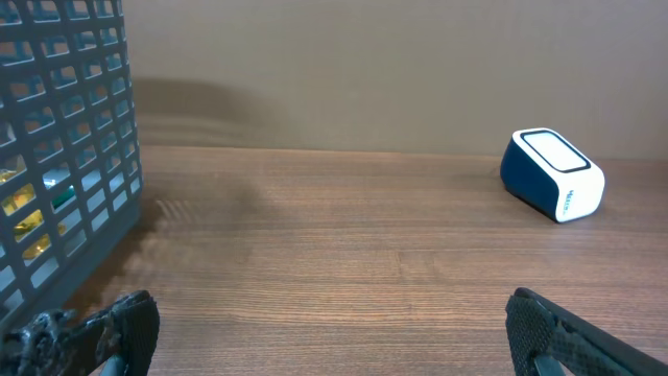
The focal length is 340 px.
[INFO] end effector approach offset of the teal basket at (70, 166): 17.4 cm
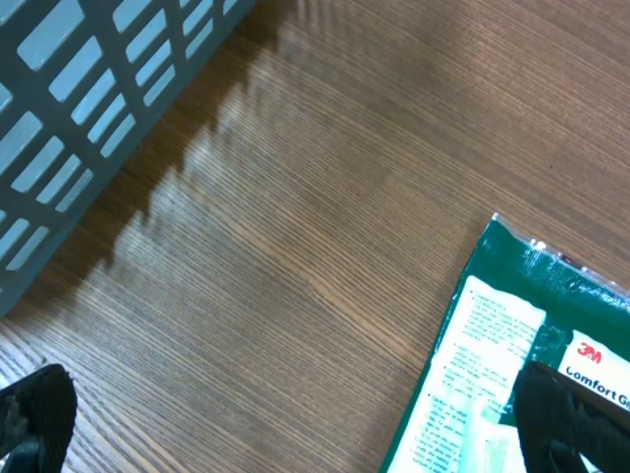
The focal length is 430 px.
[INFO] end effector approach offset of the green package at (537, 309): 14.7 cm
